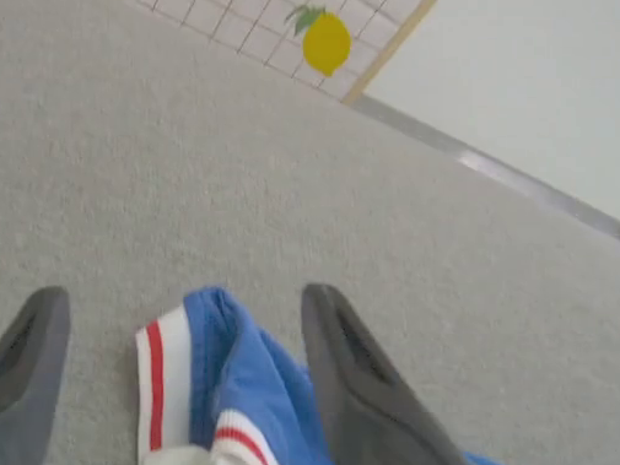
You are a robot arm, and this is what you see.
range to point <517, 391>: 33.4 cm
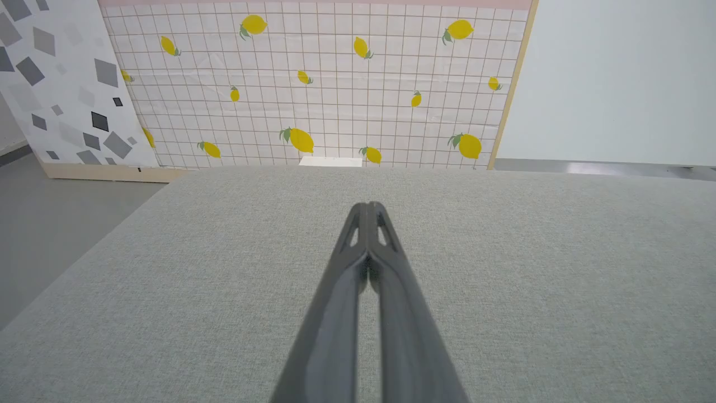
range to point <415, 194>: 38.2 cm
